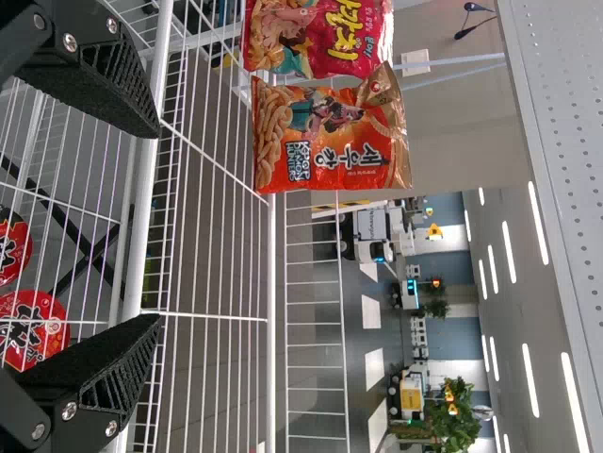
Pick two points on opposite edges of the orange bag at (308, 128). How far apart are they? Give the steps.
Actual size ≈ 20.0 cm
Edges: (253, 131), (406, 125)
Size in the image = √((406 − 253)² + (131 − 125)²) = 153 px
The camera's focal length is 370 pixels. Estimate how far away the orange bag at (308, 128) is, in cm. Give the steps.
Depth = focal length × actual size ÷ size in the image = 370 × 20.0 ÷ 153 = 48.4 cm
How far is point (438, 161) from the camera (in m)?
1.790
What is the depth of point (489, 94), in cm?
149.6
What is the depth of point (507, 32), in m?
0.504
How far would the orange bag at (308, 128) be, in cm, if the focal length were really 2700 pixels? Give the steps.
Depth = focal length × actual size ÷ size in the image = 2700 × 20.0 ÷ 153 = 352.9 cm
